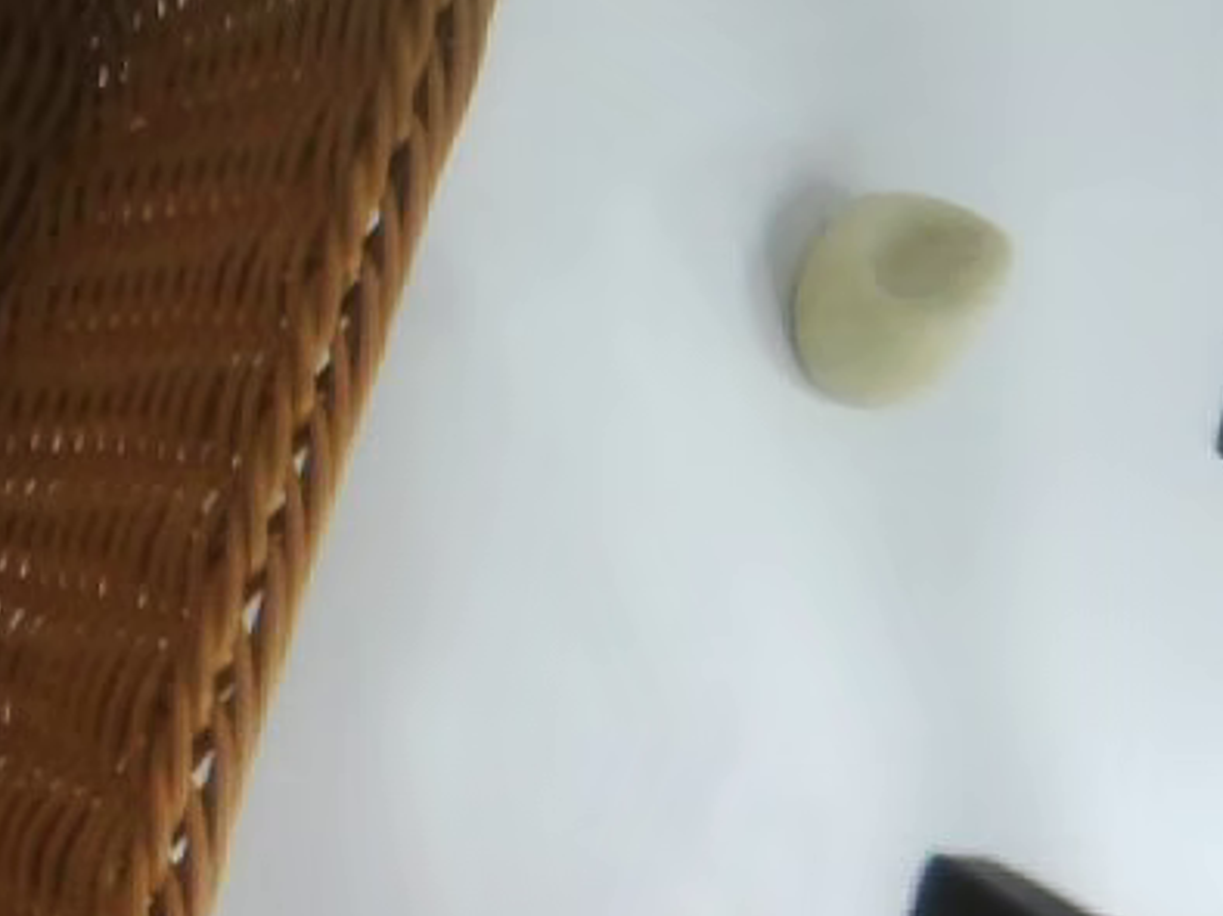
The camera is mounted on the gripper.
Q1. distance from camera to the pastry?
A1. around 42.5 centimetres

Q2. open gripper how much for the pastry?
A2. around 4.9 centimetres

